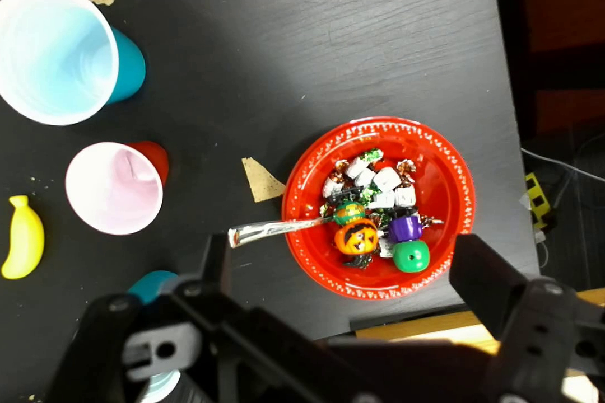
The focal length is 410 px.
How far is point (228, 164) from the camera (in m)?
0.426
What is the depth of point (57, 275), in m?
0.464
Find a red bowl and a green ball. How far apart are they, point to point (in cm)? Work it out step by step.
Red bowl: pixel (406, 140), depth: about 36.7 cm
Green ball: pixel (412, 255), depth: about 38.4 cm
Gap in the image plane: about 10.5 cm
Depth gap = 38.4 - 36.7 = 1.7 cm
Distance = sqrt(gap in the image plane^2 + depth gap^2) = sqrt(10.5^2 + 1.7^2) = 10.6 cm
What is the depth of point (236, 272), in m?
0.454
